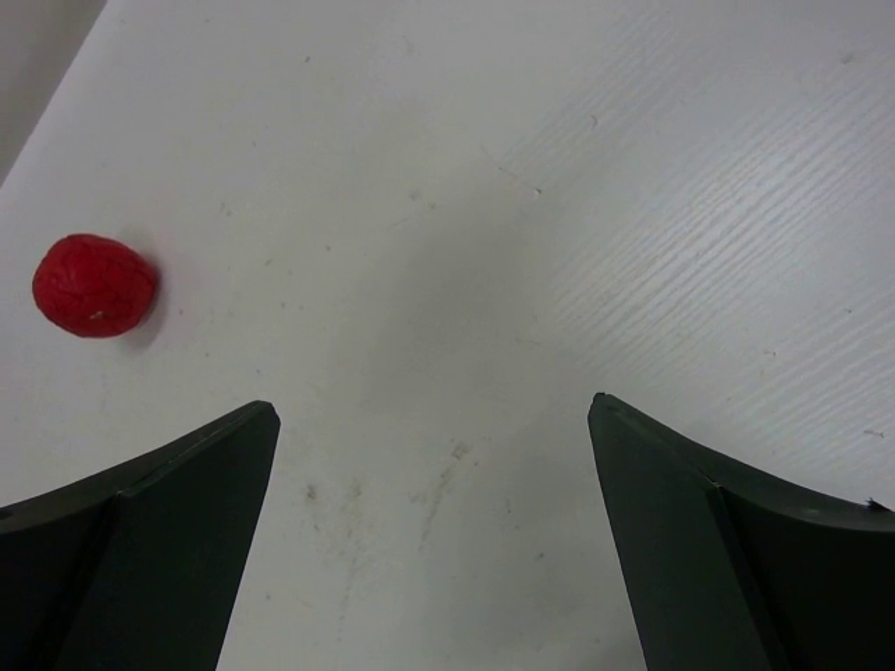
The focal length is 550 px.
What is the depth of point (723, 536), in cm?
7.3
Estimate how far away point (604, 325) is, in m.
0.231
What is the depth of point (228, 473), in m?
0.119
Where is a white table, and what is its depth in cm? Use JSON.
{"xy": [629, 210], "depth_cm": 22.9}
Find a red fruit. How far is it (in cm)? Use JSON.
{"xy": [94, 285], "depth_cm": 33.7}
